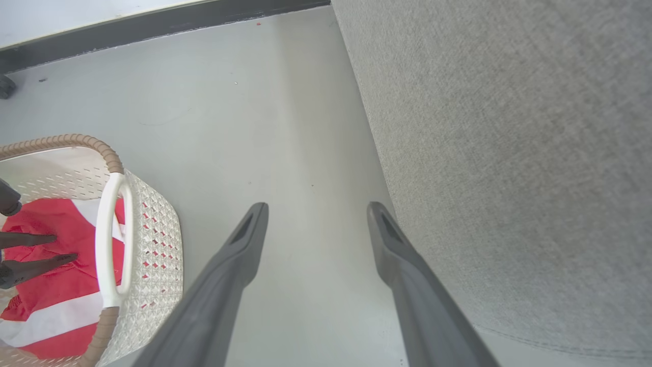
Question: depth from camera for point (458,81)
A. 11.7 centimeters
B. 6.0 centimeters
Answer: A

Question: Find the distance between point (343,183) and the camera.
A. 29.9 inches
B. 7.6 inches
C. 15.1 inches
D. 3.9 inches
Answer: C

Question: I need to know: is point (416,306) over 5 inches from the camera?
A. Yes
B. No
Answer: B

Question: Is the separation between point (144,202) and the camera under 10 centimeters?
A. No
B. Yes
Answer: A

